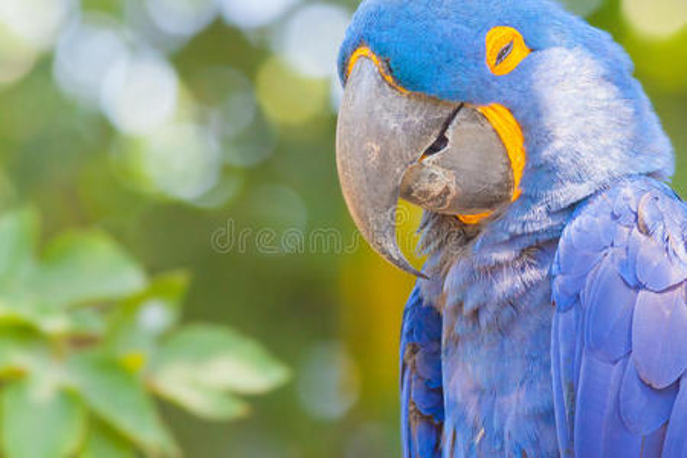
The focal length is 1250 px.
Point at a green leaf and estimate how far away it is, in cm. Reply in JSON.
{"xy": [219, 361], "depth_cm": 96.2}
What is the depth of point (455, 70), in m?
0.806
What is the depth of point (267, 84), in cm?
136.5
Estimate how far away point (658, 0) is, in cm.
119.5
